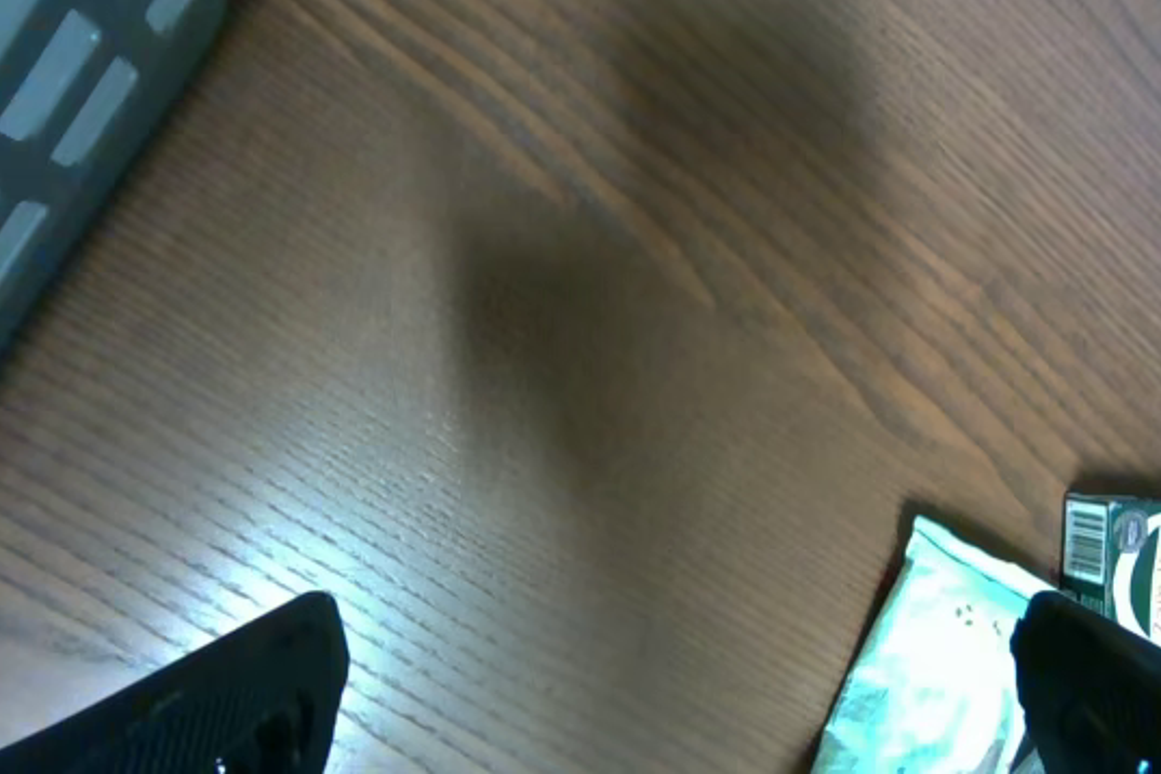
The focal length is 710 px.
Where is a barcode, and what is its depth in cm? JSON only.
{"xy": [1084, 550], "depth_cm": 27.9}
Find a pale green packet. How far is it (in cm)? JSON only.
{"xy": [924, 712], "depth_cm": 24.0}
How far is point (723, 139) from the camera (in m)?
0.248
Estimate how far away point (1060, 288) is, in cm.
28.9
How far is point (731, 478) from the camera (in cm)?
24.9
